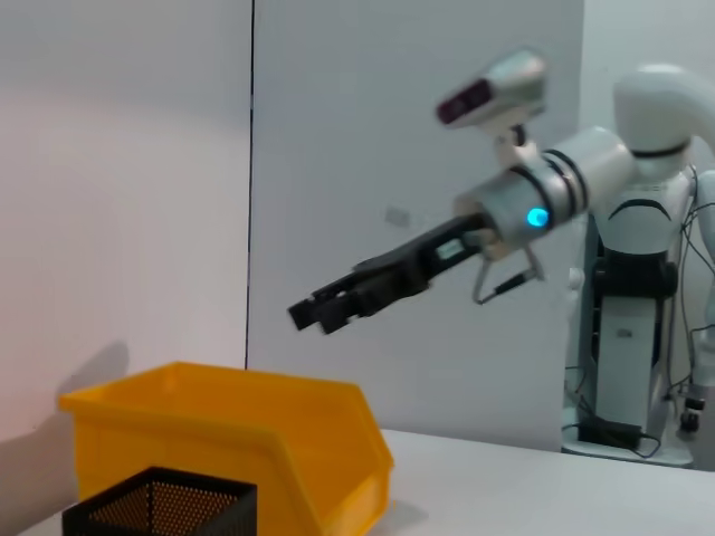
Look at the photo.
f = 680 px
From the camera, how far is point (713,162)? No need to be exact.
90 inches.
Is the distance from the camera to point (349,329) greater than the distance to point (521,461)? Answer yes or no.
Yes.
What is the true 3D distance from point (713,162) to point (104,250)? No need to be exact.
87 inches.
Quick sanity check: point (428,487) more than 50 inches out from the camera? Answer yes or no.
No.
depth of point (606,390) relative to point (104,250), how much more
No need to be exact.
67 inches.
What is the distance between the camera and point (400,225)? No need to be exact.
32 inches.
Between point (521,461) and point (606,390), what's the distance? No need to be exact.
69 inches.
